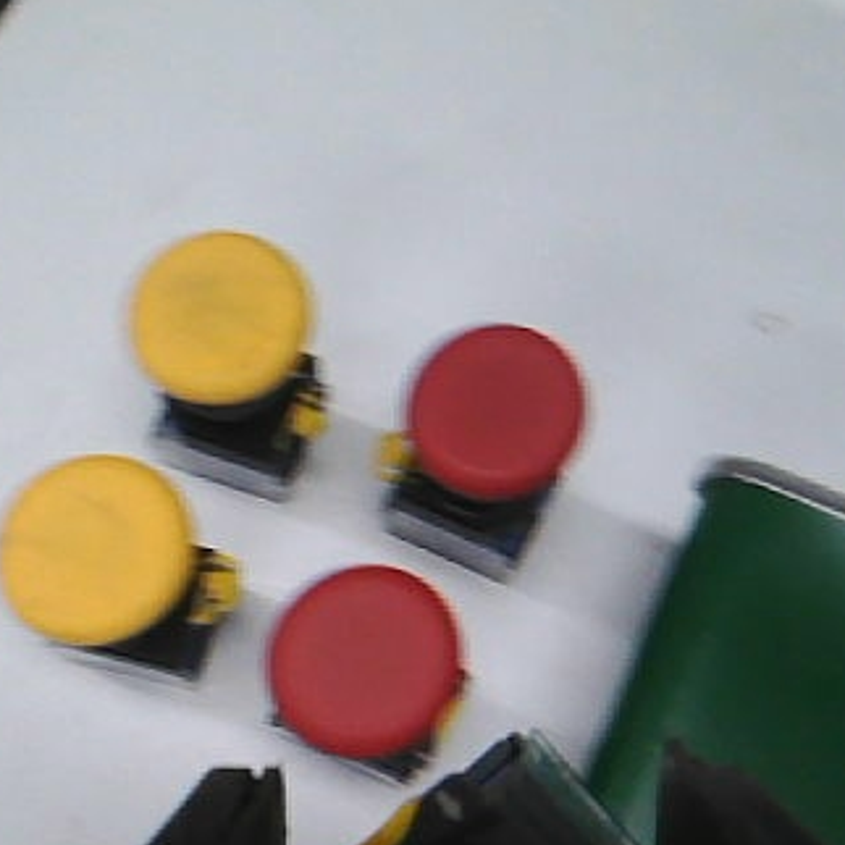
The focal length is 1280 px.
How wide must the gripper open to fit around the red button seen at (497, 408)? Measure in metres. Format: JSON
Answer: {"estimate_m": 0.04}
